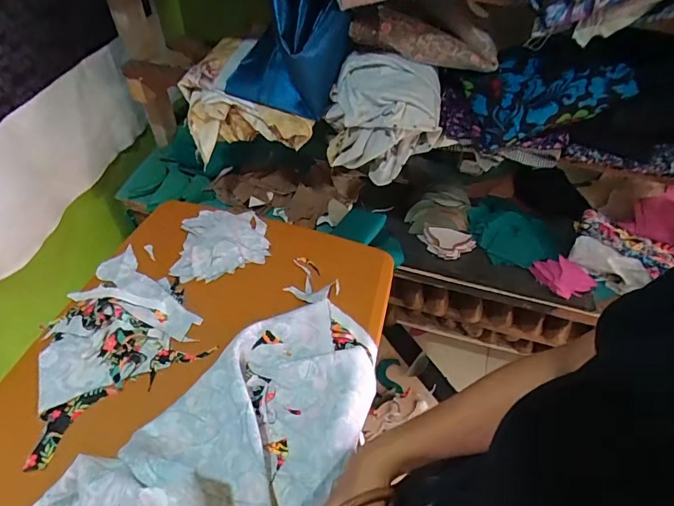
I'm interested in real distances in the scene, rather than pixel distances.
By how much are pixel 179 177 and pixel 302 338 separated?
616mm

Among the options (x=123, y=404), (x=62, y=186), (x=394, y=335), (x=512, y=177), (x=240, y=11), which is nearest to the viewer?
(x=123, y=404)

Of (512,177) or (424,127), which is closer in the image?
(424,127)

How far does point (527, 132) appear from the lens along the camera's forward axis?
695 millimetres

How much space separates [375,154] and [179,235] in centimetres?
38.9

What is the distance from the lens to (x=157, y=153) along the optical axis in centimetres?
110.3

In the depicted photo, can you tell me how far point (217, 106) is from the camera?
0.785 meters

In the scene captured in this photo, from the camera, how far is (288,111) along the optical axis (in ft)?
2.503

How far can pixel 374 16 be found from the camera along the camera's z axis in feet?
2.263

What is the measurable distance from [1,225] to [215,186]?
1.349 ft

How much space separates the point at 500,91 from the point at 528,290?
39.3cm

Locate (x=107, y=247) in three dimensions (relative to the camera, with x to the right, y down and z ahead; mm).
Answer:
(-578, -14, 1103)

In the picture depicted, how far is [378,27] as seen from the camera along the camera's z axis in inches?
28.32

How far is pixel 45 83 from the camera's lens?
33.31 inches

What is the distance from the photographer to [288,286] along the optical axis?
2.378 ft

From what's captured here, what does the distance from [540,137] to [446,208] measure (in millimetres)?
272

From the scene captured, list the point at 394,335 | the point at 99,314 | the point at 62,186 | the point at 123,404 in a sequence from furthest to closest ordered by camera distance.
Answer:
the point at 394,335 > the point at 62,186 > the point at 99,314 > the point at 123,404

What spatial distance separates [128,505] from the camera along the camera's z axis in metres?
0.374

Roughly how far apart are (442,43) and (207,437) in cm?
69.1

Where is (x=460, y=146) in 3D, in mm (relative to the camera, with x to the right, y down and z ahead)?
(215, -185, 762)

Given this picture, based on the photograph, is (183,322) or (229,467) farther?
(183,322)

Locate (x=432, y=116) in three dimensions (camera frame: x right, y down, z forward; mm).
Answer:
(160, -228, 732)

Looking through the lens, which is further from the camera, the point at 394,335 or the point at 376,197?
the point at 394,335
